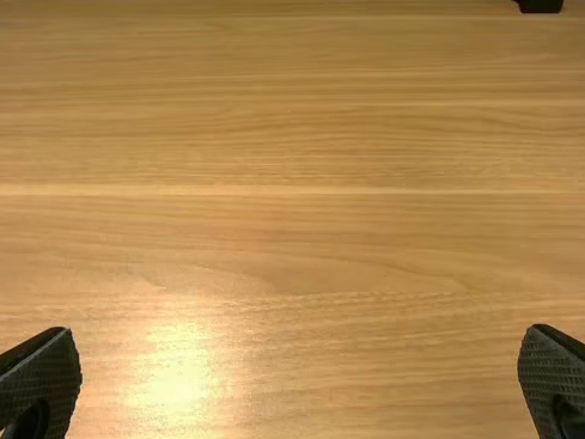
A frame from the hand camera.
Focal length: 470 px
**Distance of the spot at pixel (335, 85) from the lens?
A) 2.020 meters
B) 0.695 meters
C) 0.408 meters
D) 1.185 meters**
C

**Please determine how far apart the spot at pixel (227, 236) and the spot at pixel (49, 37) are.
A) 0.353 meters
B) 0.164 meters**
A

**The spot at pixel (402, 189) and the spot at pixel (335, 85): distance?
A) 0.077 meters
B) 0.042 meters
C) 0.258 meters
D) 0.141 meters**
D

**Give an estimate of the distance between the spot at pixel (53, 225) and the spot at pixel (419, 288).
A) 0.105 meters
B) 0.049 meters
C) 0.476 meters
D) 0.223 meters**
D

**whats closer to the camera the spot at pixel (419, 288) or the spot at pixel (49, 37)
A) the spot at pixel (49, 37)
B) the spot at pixel (419, 288)**
B

